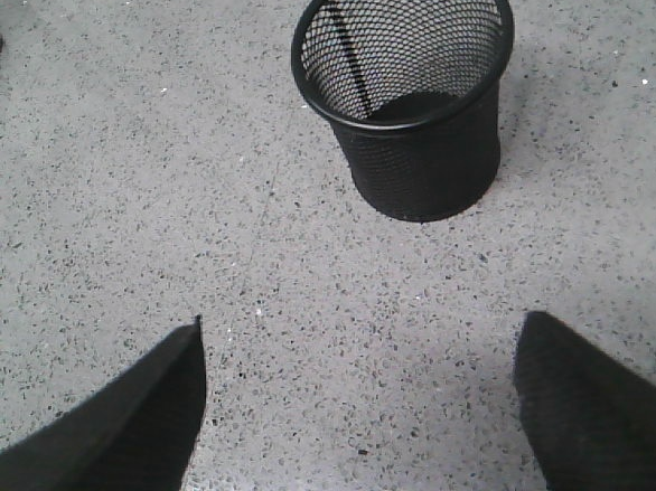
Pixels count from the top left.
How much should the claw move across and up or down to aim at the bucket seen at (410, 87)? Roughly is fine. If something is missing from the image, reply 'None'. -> Right by 3 centimeters, up by 3 centimeters.
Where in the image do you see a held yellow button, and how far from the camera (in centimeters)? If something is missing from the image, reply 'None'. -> None
